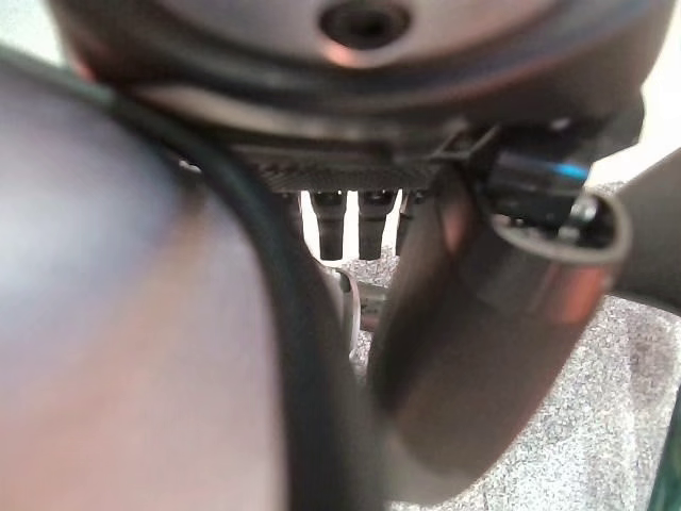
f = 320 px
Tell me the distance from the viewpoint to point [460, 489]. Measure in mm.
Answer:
96 mm
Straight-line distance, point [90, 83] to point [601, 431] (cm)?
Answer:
67.4 cm
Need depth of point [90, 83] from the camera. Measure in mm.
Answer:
54 mm
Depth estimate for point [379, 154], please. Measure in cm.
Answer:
6.4 cm
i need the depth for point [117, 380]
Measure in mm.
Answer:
70 mm
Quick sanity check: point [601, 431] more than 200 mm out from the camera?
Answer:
yes
